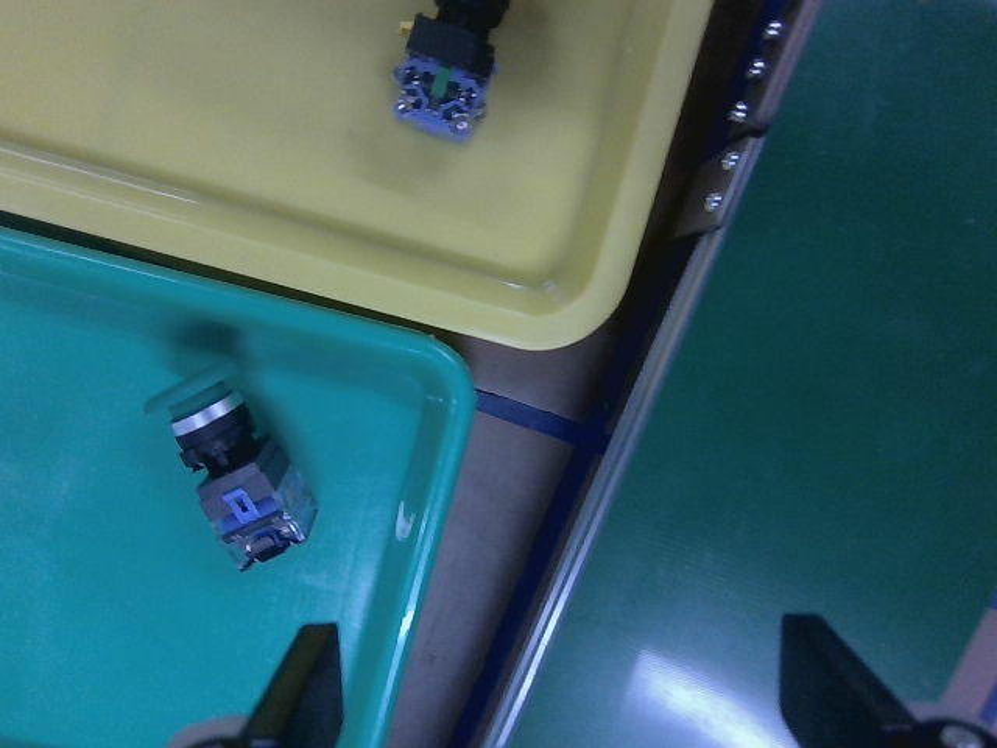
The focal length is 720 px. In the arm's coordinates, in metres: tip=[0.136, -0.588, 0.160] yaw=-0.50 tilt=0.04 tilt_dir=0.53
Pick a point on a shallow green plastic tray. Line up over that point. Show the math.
Shallow green plastic tray: at (136, 638)
Spot straight below the gripper: (522, 474)
Gap right in the image ≈ -0.175 m
Gap up in the image ≈ -0.069 m
Image right, in the arm's axes = (cos(yaw), sin(yaw)) = (cos(-0.50), sin(-0.50)) = (0.878, -0.479)
Image up, in the arm's axes = (-sin(yaw), cos(yaw)) = (0.479, 0.878)
Move = gap right × image right + gap up × image up = -0.175 × (0.878, -0.479) + (-0.069) × (0.479, 0.878) = (-0.187, 0.023) m
Target = tip + move = (0.136, -0.588) + (-0.187, 0.023) = (-0.051, -0.565) m
Length of the move = √((-0.187)² + 0.023²) = 0.188 m
Lined up before the move (within 0.02 m)? 0.188 ≥ 0.02, so no
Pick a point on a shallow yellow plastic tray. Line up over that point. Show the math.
Shallow yellow plastic tray: at (223, 133)
Spot straight below the gripper: (522, 474)
Gap right in the image ≈ -0.119 m
Gap up in the image ≈ 0.148 m
Image right, in the arm's axes = (cos(yaw), sin(yaw)) = (cos(-0.50), sin(-0.50)) = (0.878, -0.479)
Image up, in the arm's axes = (-sin(yaw), cos(yaw)) = (0.479, 0.878)
Move = gap right × image right + gap up × image up = -0.119 × (0.878, -0.479) + 0.148 × (0.479, 0.878) = (-0.034, 0.187) m
Target = tip + move = (0.136, -0.588) + (-0.034, 0.187) = (0.102, -0.401) m
Length of the move = √((-0.034)² + 0.187²) = 0.190 m
Lined up before the move (within 0.02 m)? 0.190 ≥ 0.02, so no
